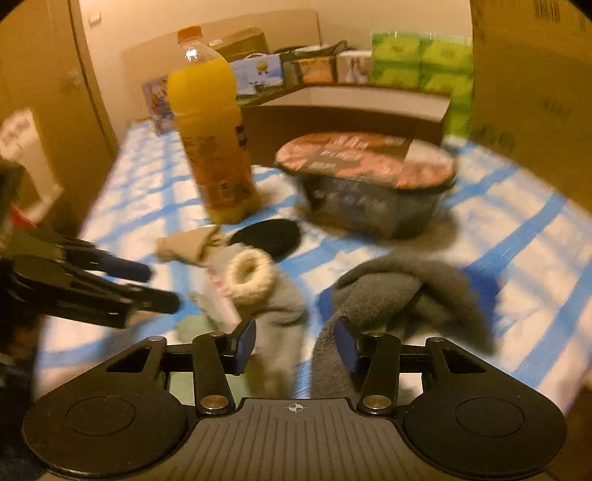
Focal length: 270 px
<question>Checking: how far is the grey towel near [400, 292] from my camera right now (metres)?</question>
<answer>0.179</answer>
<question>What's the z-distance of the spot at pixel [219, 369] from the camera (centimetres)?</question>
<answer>7.2</answer>
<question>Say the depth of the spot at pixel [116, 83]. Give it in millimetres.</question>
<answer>1221</answer>
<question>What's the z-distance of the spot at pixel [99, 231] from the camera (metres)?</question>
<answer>0.423</answer>
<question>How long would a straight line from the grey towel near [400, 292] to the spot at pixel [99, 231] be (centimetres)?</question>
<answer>50.5</answer>
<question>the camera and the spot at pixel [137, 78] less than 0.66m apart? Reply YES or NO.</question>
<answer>NO</answer>
